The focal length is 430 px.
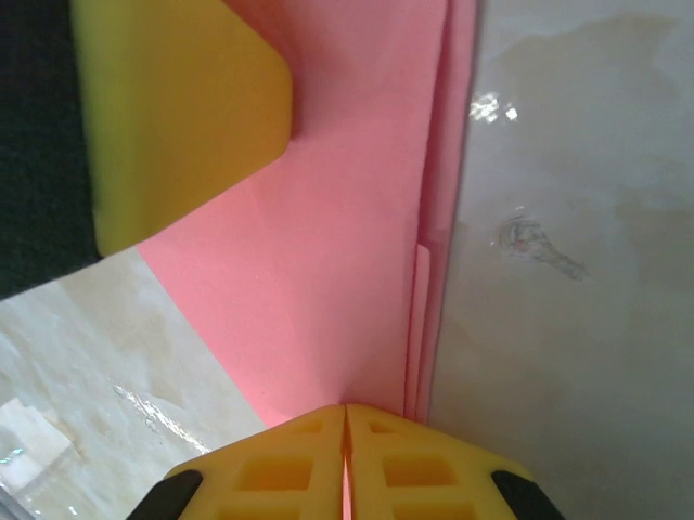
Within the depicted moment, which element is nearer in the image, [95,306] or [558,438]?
[558,438]

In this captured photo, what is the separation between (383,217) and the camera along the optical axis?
7.3 centimetres

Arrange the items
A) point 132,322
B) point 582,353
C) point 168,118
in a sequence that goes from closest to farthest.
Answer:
point 168,118
point 582,353
point 132,322

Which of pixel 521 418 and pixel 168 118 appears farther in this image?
pixel 521 418

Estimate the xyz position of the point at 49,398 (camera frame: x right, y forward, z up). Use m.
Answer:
(-0.115, 0.163, -0.052)

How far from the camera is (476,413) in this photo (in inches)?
3.06

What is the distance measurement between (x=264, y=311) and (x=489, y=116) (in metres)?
0.060

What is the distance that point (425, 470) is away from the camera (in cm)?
7.1

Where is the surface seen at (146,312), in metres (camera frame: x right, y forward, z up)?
(-0.055, 0.116, -0.013)

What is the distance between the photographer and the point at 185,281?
104 mm

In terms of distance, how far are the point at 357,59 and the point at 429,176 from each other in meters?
0.021

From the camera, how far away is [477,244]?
2.69 inches

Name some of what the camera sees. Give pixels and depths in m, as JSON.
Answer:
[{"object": "flat paper", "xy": [326, 272], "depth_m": 0.082}]

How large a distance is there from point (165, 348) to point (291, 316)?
4.9 centimetres

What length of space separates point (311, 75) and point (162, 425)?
0.370ft

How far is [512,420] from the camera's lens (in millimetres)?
75

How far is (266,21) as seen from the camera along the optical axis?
0.070 m

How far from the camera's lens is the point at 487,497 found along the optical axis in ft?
0.185
